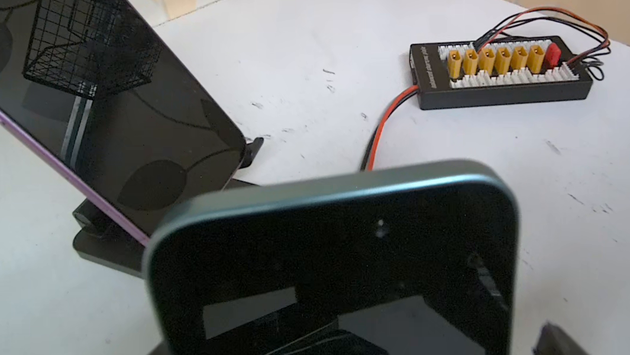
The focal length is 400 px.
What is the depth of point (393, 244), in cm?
7.5
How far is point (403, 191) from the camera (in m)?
0.071
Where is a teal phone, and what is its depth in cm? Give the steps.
Location: (330, 261)
Edge pixels: (158, 319), (510, 319)
Size in the image = 510 - 158 = 352 px
Actual size ≈ 7.1 cm
Distance = focal length · actual size / size in the image = 400 · 7.1 / 352 = 8.1 cm
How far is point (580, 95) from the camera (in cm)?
32.2
